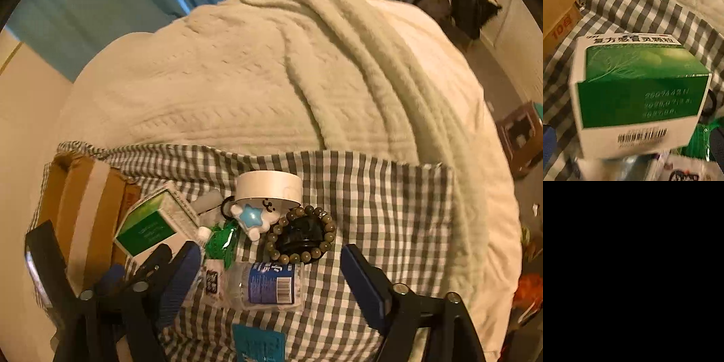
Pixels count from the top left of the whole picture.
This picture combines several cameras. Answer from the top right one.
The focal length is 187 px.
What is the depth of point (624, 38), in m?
0.140
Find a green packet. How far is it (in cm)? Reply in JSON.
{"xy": [696, 138], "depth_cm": 17.1}
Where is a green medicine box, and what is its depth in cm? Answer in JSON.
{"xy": [639, 90], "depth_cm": 10.6}
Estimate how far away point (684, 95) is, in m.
0.114
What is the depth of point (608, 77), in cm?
10.0
